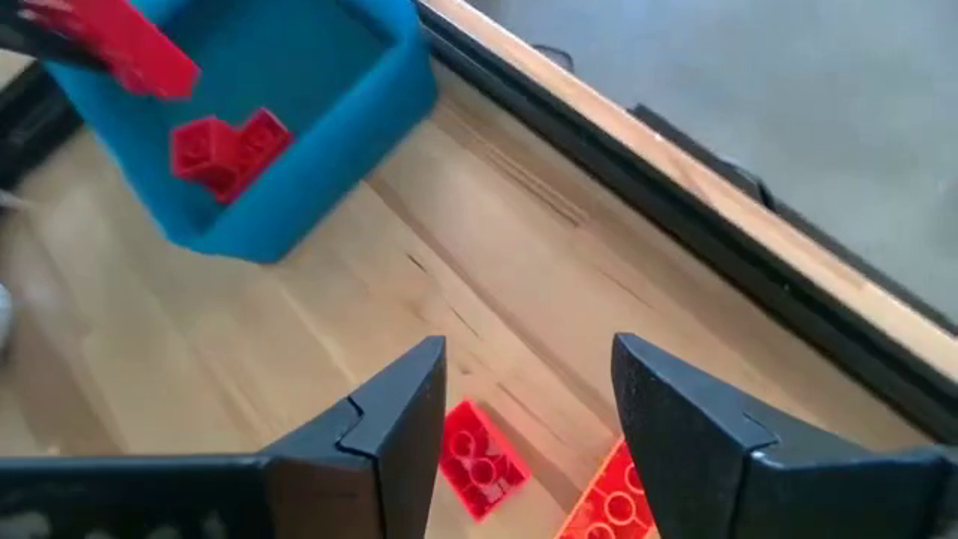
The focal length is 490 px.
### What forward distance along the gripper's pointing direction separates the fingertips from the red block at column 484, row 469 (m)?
About 0.086 metres

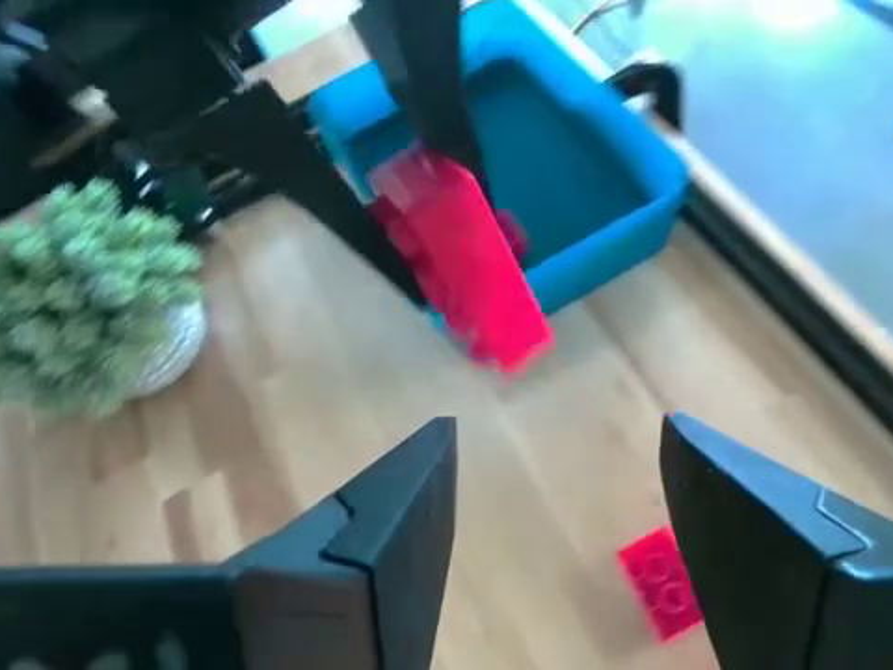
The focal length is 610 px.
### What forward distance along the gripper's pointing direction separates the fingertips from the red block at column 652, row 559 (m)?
About 0.151 metres

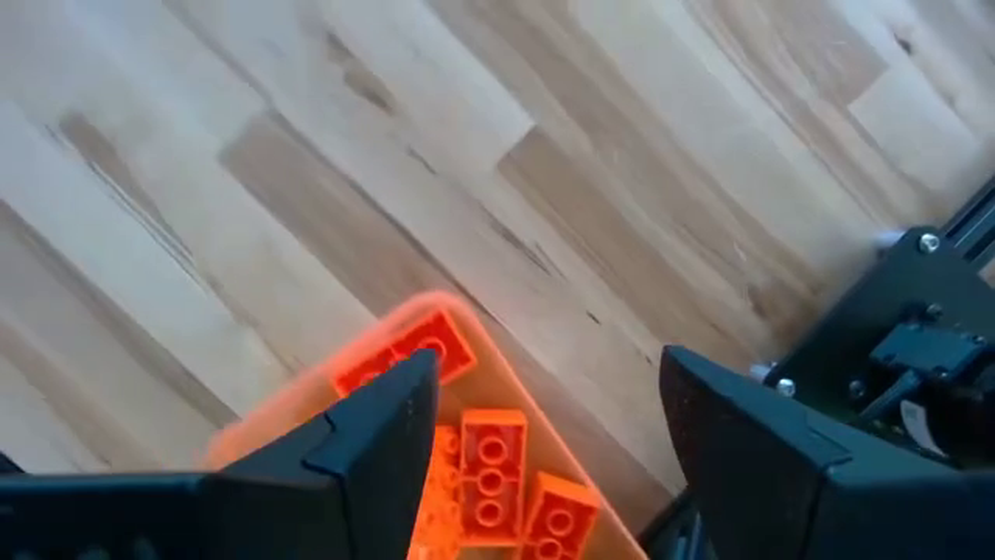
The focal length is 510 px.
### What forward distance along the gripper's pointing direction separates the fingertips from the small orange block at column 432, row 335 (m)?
About 0.121 metres

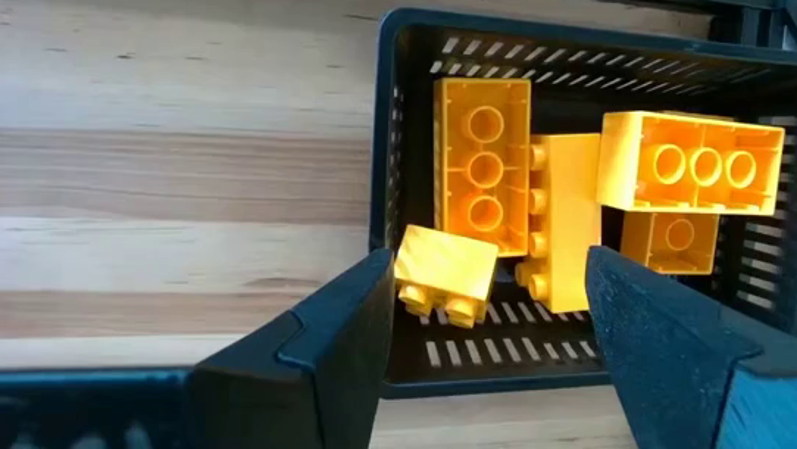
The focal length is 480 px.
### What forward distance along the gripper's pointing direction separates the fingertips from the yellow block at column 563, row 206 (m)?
About 0.059 metres

